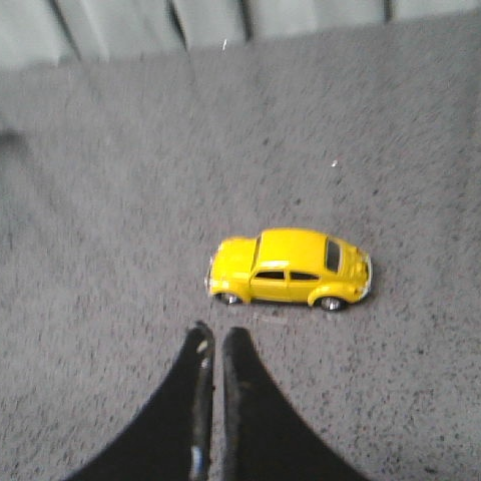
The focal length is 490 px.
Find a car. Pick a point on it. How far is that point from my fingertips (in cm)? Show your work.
Where the fingertips would meet: at (217, 363), depth ≈ 11.7 cm
Car: at (287, 265), depth ≈ 31.4 cm
Forward = object depth - fingertip depth = 31.4 - 11.7 = 19.7 cm
Right of the fingertips ≈ 4.6 cm
Down from the fingertips ≈ -0.9 cm
Distance = √(forward² + right² + down²) = √(19.7² + 4.6² + (-0.9)²) = 20.2 cm
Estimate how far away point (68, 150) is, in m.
0.537
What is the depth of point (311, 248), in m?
0.318
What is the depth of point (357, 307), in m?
0.324
